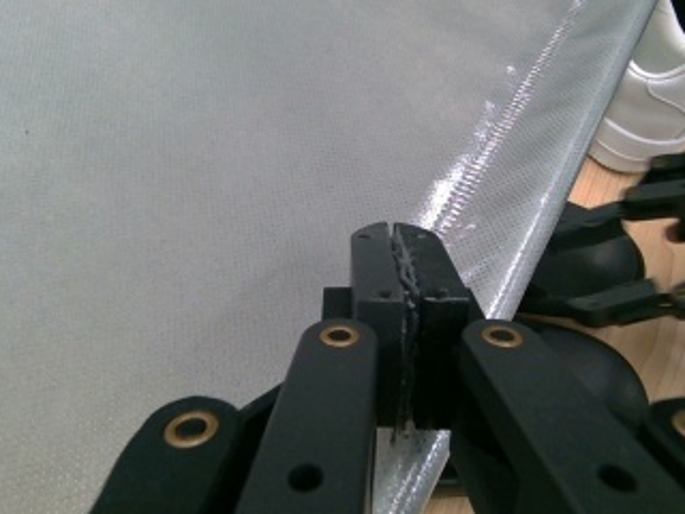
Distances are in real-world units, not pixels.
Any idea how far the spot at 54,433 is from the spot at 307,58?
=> About 131 mm
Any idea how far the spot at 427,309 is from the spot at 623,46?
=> About 134 mm
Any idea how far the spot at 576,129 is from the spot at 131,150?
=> About 131 mm
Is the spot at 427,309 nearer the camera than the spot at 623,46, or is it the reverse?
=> The spot at 427,309
